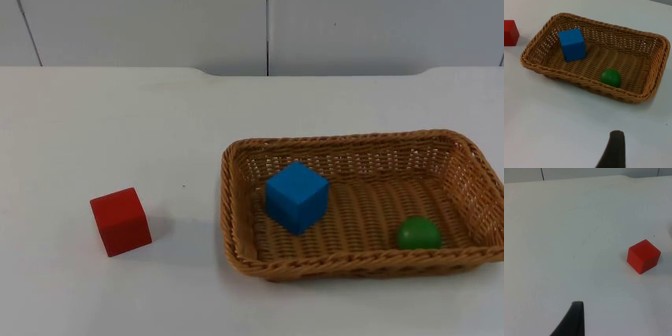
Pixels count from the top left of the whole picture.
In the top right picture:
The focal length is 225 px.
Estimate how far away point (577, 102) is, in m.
0.473
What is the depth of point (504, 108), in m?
0.465
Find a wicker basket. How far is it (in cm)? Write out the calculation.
Pixel: (652, 77)
Endpoints: (533, 37), (662, 74)
Span in the image = sqrt((662 - 533)^2 + (74 - 37)^2) = 134 px
Physical span ≈ 29.9 cm
Depth = focal length * physical span / span in the image = 225 * 29.9 / 134 = 50.2 cm
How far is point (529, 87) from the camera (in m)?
0.500
